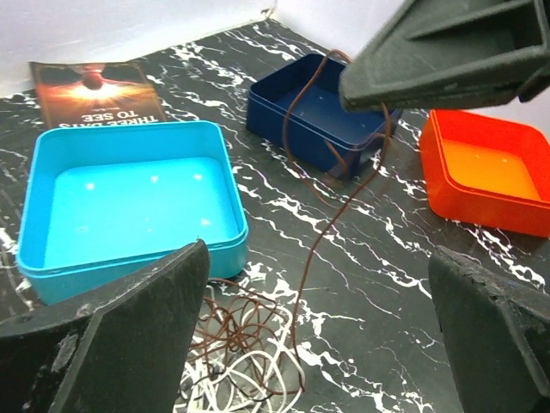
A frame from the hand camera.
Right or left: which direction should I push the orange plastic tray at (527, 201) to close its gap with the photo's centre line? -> Left
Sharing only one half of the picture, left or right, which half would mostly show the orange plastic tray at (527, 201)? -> Right
